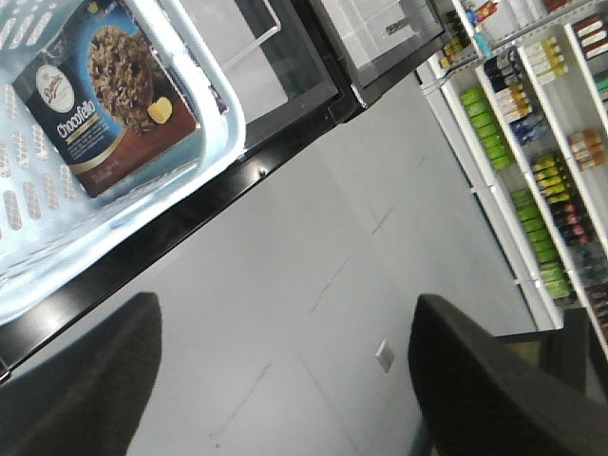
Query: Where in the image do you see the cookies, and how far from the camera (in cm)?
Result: (x=104, y=94), 36.6 cm
